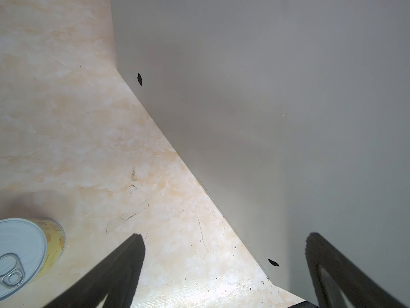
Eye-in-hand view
- camera depth of the spot at (x=87, y=102): 332 millimeters.
- the spot at (x=194, y=265) depth value: 319 millimeters.
- camera range to the spot at (x=222, y=245): 344 millimeters.
- how much farther the spot at (x=212, y=124) is than the spot at (x=366, y=23): 141 millimeters.
- closer: the spot at (x=269, y=67) or the spot at (x=156, y=293): The spot at (x=269, y=67).
- line length the spot at (x=87, y=102) to the spot at (x=222, y=245): 355 millimeters.
